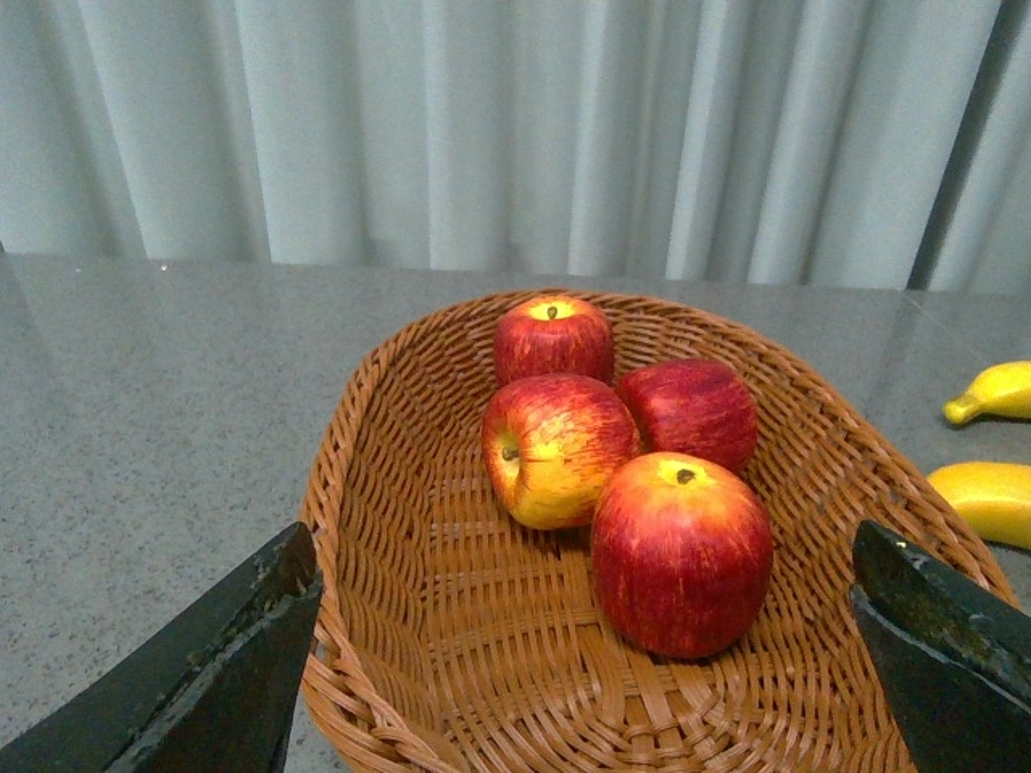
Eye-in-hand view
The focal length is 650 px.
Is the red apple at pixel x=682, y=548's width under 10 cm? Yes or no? yes
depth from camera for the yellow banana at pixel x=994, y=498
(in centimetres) about 31.9 cm
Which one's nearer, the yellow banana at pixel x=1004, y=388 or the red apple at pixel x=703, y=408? the red apple
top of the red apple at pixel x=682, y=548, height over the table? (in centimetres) about 8.0 cm
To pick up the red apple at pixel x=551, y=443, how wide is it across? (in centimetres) about 7.3 cm
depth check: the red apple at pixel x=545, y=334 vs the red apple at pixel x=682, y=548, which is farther the red apple at pixel x=545, y=334
